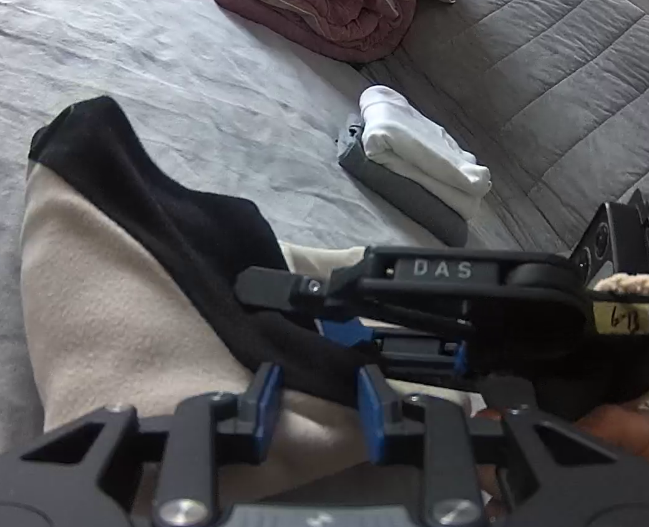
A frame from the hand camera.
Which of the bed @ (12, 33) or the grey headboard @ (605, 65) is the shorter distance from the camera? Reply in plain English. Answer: Closer: the bed
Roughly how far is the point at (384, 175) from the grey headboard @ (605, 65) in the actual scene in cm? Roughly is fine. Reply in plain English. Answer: That's roughly 69 centimeters.
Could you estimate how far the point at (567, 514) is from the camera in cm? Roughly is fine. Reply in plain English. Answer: I'd say 5 centimeters.
